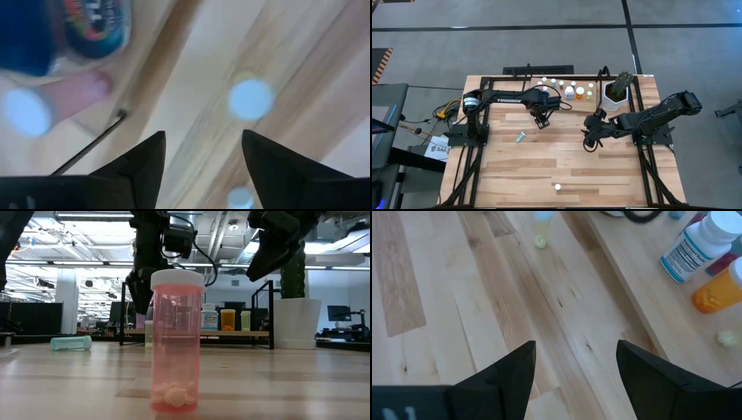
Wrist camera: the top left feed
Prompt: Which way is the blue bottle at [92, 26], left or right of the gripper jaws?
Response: Left.

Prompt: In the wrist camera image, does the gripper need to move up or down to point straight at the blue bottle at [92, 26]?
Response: Up.

